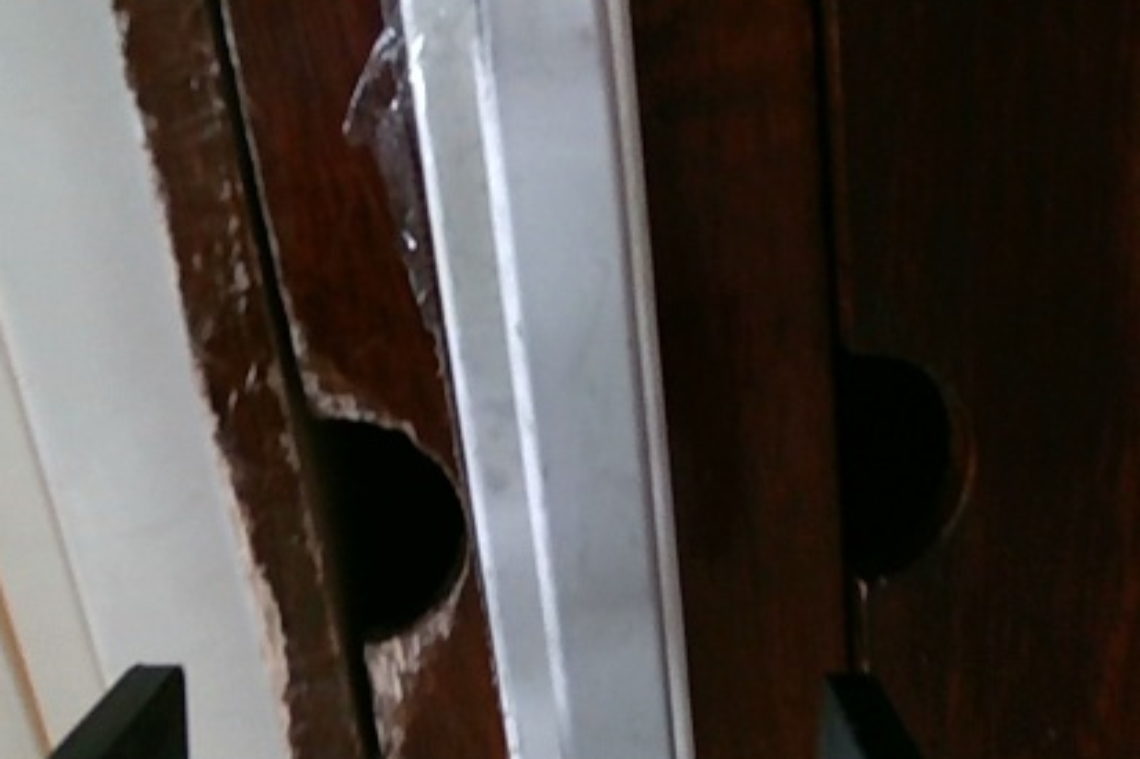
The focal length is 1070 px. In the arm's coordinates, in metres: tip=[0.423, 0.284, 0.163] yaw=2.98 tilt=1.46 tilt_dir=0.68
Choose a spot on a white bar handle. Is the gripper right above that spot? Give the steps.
White bar handle: pixel (539, 437)
Where the gripper would land: (539, 619)
Offset right in the picture ≈ -0.018 m
Offset up in the picture ≈ 0.025 m
Picture right, in the arm's axes = (cos(yaw), sin(yaw)) = (cos(2.98), sin(2.98)) = (-0.987, 0.161)
Picture up, in the arm's axes = (-sin(yaw), cos(yaw)) = (-0.161, -0.987)
Move = offset right × picture right + offset up × picture up = -0.018 × (-0.987, 0.161) + 0.025 × (-0.161, -0.987) = (0.014, -0.028) m
Target = tip + move = (0.423, 0.284) + (0.014, -0.028) = (0.437, 0.256) m
Distance to move = √(0.014² + (-0.028)²) = 0.031 m
Lined up (within 0.02 m)? 0.031 ≥ 0.02, so no
